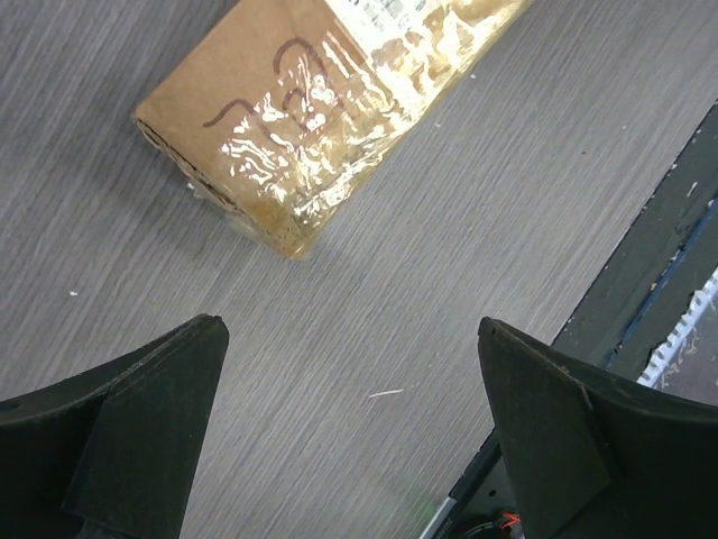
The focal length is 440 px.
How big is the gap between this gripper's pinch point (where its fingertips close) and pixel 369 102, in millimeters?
82

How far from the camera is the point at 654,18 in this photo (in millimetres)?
282

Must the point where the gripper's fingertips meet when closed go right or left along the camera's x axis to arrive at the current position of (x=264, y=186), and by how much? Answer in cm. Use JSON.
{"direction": "left", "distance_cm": 3.1}

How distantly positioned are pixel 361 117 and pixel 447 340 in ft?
0.576

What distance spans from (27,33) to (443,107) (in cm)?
19.7

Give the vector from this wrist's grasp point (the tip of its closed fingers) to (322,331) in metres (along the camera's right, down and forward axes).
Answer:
(-0.019, 0.017, 0.112)

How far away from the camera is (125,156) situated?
7.99 inches

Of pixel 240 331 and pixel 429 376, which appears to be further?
pixel 429 376

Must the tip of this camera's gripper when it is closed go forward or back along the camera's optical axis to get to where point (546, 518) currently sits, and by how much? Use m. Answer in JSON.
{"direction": "back", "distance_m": 0.052}

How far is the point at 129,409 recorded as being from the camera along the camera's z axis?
3.42 inches

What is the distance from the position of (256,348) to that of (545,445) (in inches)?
7.19

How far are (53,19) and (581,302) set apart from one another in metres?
0.351

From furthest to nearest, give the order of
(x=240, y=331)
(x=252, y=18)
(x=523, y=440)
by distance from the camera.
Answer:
1. (x=240, y=331)
2. (x=252, y=18)
3. (x=523, y=440)

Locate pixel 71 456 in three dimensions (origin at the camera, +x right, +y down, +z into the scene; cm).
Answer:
(-4.6, 2.9, 6.9)

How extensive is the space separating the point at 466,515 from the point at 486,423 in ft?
0.251

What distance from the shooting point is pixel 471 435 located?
12.76 inches

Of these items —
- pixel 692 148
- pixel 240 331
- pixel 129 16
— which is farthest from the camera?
pixel 692 148

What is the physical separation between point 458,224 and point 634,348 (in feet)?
0.673

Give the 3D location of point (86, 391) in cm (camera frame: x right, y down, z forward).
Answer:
(-5.2, 2.3, 8.2)

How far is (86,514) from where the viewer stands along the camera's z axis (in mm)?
74

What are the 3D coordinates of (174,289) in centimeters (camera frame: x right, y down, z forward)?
(-9.5, 0.9, 22.6)

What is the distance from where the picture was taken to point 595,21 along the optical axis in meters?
0.268

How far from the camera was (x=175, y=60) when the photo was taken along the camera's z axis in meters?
0.200

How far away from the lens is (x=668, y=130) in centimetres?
31.1

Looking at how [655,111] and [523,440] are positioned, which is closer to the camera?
[523,440]

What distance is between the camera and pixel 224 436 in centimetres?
25.7

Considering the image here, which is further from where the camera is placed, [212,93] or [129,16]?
[129,16]
